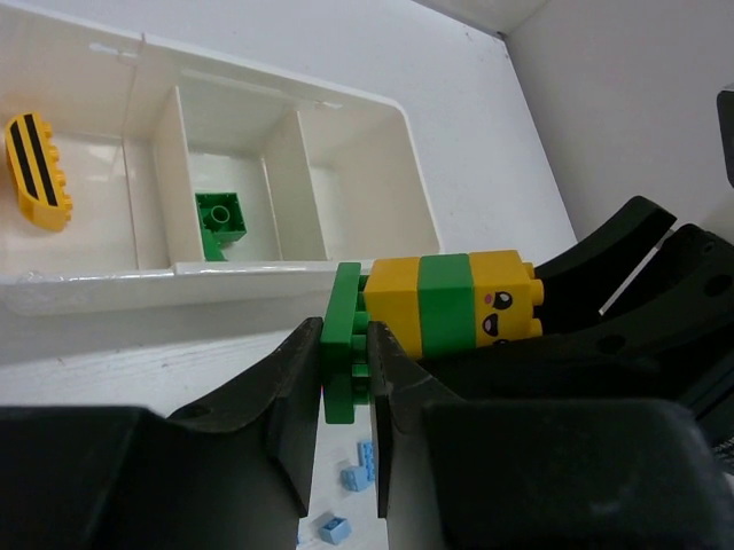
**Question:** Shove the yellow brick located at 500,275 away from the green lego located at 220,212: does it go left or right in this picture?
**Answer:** right

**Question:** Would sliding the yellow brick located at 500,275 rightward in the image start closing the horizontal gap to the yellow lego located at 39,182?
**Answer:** no

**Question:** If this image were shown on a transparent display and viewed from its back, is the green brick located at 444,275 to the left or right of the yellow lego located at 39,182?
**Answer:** left

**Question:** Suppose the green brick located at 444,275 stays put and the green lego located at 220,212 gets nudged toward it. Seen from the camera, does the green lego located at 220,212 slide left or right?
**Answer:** right

